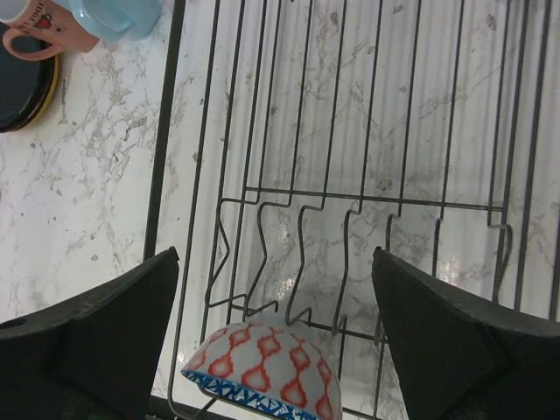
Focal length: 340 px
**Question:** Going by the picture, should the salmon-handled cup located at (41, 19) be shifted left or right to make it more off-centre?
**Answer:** left

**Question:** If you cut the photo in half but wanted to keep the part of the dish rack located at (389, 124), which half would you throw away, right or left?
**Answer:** left

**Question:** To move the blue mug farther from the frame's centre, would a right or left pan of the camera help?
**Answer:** right

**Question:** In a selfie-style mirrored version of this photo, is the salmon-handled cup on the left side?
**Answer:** no

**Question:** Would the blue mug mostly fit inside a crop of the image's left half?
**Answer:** yes

